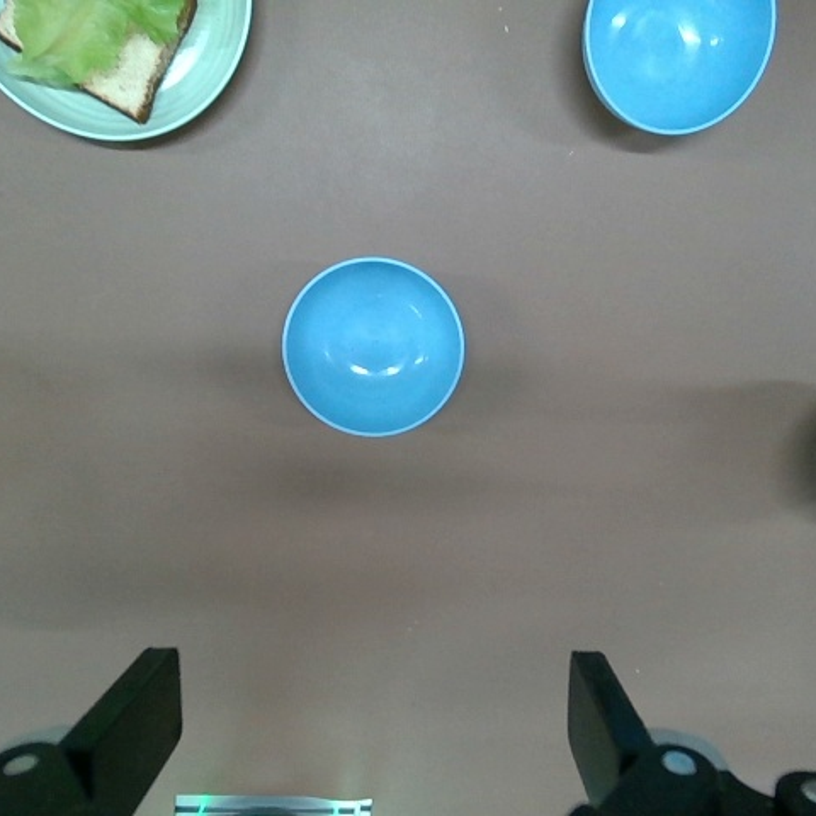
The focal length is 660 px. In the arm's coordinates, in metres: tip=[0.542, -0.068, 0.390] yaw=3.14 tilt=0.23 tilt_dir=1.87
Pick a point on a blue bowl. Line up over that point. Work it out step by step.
Blue bowl: pixel (371, 332)
Spot straight below the gripper: (371, 349)
Offset right in the image ≈ 0.001 m
Offset up in the image ≈ 0.014 m
Image right, in the arm's axes = (cos(yaw), sin(yaw)) = (cos(3.14), sin(3.14)) = (-1.000, 0.002)
Image up, in the arm's axes = (-sin(yaw), cos(yaw)) = (-0.002, -1.000)
Move = offset right · image right + offset up · image up = 0.001 · (-1.000, 0.002) + 0.014 · (-0.002, -1.000) = (-0.001, -0.014) m
Target = tip + move = (0.542, -0.068) + (-0.001, -0.014) = (0.541, -0.082) m
Length of the move = √((-0.001)² + (-0.014)²) = 0.014 m
Lined up before moving (within 0.02 m)? 0.014 < 0.02, so yes
